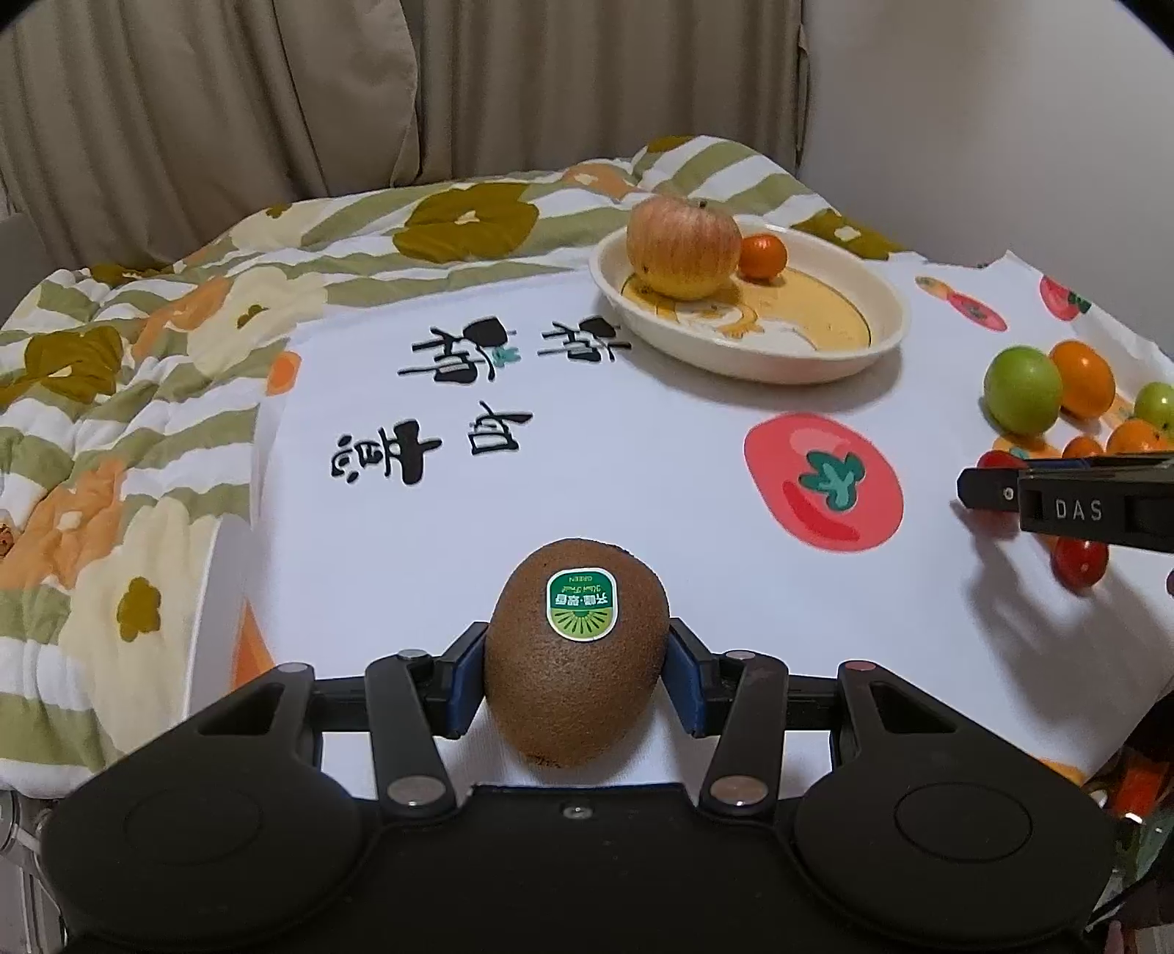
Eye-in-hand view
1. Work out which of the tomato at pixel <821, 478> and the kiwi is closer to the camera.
the kiwi
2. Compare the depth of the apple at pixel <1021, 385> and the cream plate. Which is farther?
the cream plate
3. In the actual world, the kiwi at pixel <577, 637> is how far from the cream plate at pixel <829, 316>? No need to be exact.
11 in
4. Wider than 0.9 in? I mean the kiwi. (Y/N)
Y
